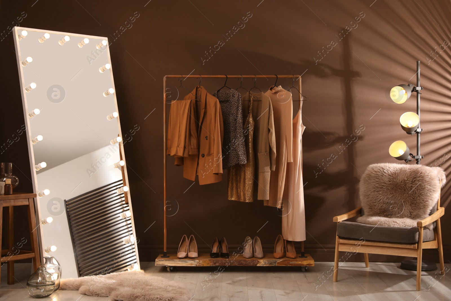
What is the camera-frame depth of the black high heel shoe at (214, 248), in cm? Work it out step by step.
Opposite edges: (215, 236), (214, 258)
True size across the view ≈ 18.7 cm
Size in pixels = sqrt((215 - 214)^2 + (258 - 236)^2) = 22 px
Focal length ≈ 360 px
Distance = focal length * true size / size in pixels = 360 * 18.7 / 22 = 306.0 cm
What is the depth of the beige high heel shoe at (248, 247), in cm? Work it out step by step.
Opposite edges: (248, 236), (248, 258)
True size across the view ≈ 19.3 cm
Size in pixels = 258 - 236 = 22 px
Distance = focal length * true size / size in pixels = 360 * 19.3 / 22 = 315.8 cm
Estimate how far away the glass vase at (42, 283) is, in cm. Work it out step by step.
Opposite edges: (40, 265), (40, 297)
True size across the view ≈ 21.7 cm
Size in pixels = 297 - 265 = 32 px
Distance = focal length * true size / size in pixels = 360 * 21.7 / 32 = 244.1 cm
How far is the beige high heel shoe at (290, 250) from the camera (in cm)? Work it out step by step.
Opposite edges: (290, 240), (291, 258)
True size across the view ≈ 15.3 cm
Size in pixels = sqrt((291 - 290)^2 + (258 - 240)^2) = 18 px
Distance = focal length * true size / size in pixels = 360 * 15.3 / 18 = 306.0 cm
